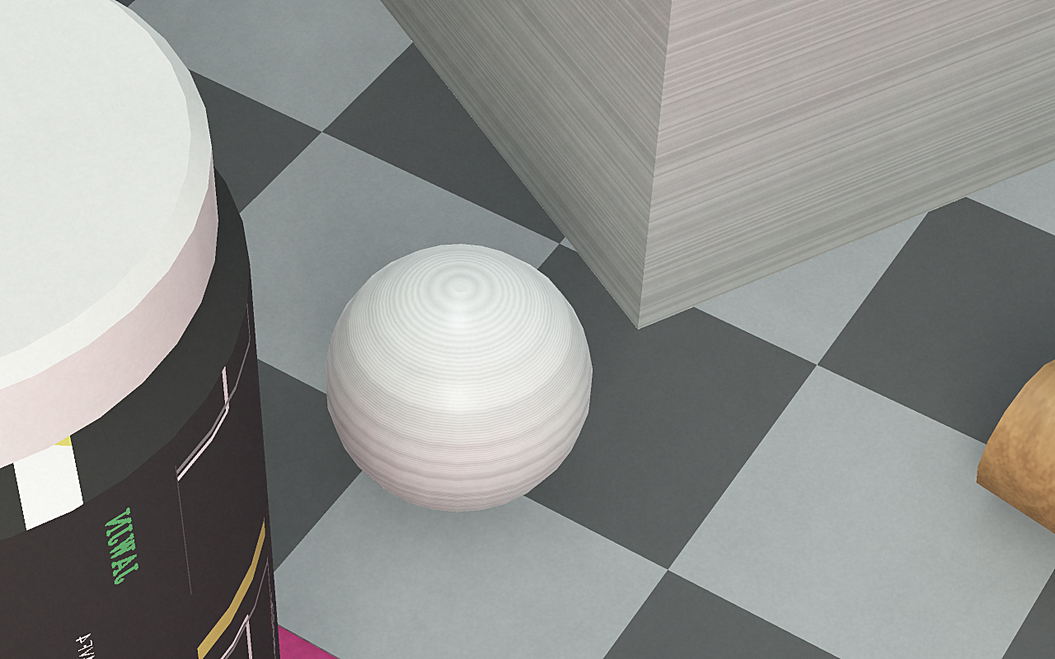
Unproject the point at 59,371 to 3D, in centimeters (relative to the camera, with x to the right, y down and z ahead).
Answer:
(-4.5, 0.4, 22.8)

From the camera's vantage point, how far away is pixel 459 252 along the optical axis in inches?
14.65

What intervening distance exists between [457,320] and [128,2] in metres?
0.144

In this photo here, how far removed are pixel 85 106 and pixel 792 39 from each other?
16.3cm

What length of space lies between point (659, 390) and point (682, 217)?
30mm

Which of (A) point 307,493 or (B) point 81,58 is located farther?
(A) point 307,493

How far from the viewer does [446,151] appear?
44.6cm

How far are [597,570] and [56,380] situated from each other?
0.167m

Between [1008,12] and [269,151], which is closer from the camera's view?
[1008,12]

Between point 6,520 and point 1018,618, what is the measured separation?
0.642 ft

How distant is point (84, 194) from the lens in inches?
9.43

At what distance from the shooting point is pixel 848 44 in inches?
15.42

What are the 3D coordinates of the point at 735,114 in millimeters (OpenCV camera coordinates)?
(34, -35, 389)

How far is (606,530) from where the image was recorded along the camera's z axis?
0.388 meters

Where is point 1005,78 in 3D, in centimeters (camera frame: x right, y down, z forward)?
(8.5, -4.5, 42.2)

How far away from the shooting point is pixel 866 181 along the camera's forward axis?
422 millimetres

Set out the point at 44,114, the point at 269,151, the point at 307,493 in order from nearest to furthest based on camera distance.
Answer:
the point at 44,114 → the point at 307,493 → the point at 269,151

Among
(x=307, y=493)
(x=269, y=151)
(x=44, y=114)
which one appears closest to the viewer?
(x=44, y=114)

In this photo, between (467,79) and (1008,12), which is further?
(467,79)

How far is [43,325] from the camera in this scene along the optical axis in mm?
228

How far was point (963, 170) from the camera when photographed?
17.15 inches

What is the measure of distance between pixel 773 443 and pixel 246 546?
14.5 centimetres

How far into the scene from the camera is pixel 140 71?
0.252 meters
